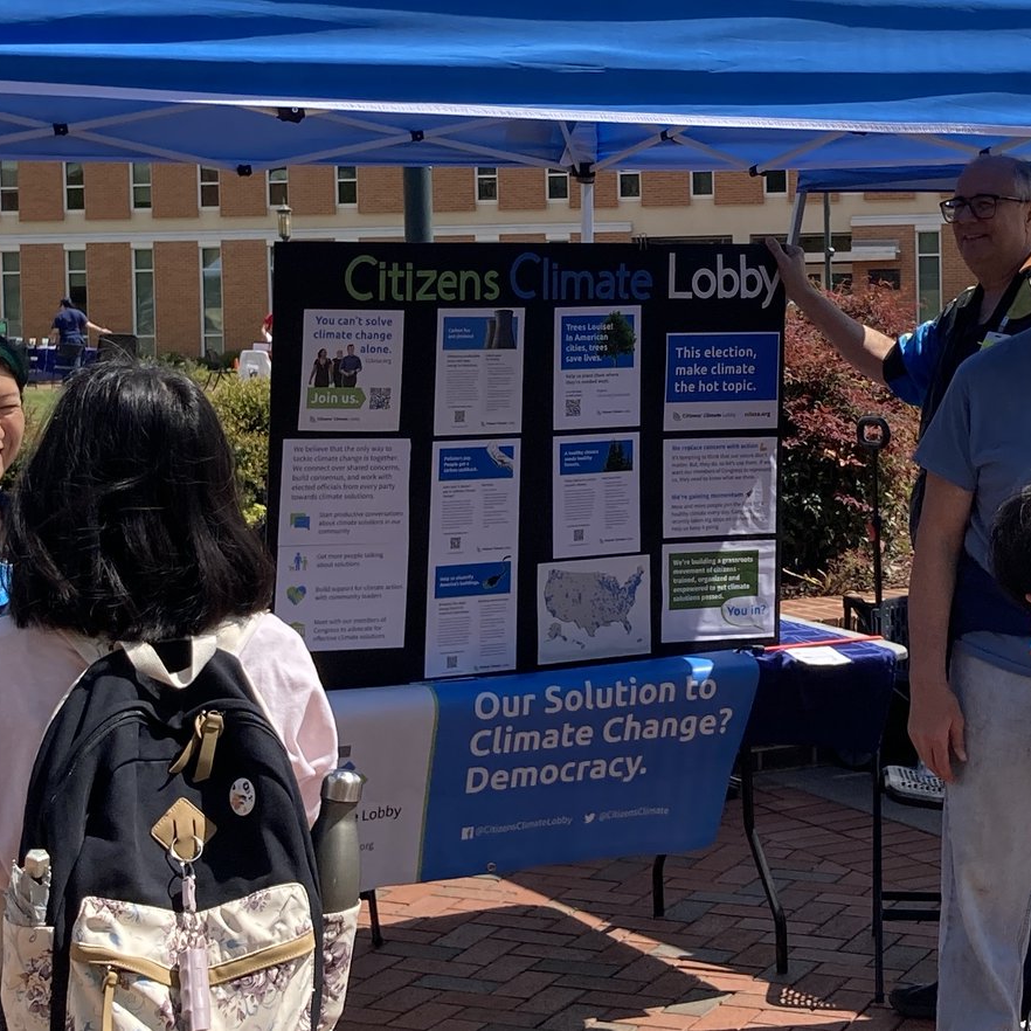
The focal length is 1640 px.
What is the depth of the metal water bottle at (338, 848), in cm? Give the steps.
Opposite edges: (339, 768), (334, 913)
True size ≈ 20.1 cm
Size in pixels = √((339 − 334)² + (913 − 768)²) = 145 px
Distance from the camera = focal length × true size / size in pixels = 1640 × 20.1 / 145 = 227.3 cm
